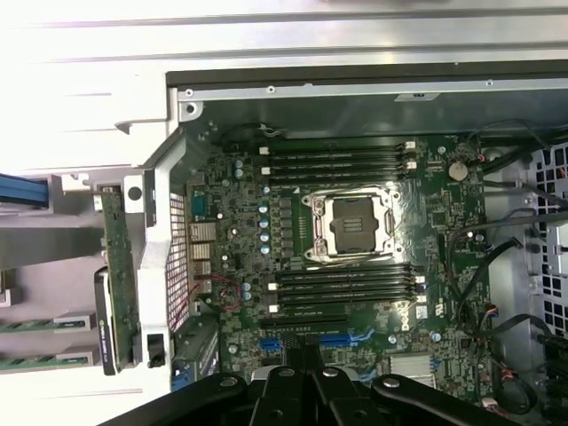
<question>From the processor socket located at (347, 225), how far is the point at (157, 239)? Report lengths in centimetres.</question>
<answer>About 20.1 cm</answer>
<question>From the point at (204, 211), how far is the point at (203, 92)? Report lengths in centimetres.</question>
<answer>About 16.2 cm</answer>
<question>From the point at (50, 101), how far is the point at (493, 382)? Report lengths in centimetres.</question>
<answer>About 56.5 cm</answer>
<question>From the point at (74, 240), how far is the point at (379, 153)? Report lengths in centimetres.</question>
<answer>About 31.6 cm</answer>
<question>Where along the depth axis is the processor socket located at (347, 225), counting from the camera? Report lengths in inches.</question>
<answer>About 14.2 in</answer>
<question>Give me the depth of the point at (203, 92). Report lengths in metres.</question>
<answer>About 0.214 m</answer>
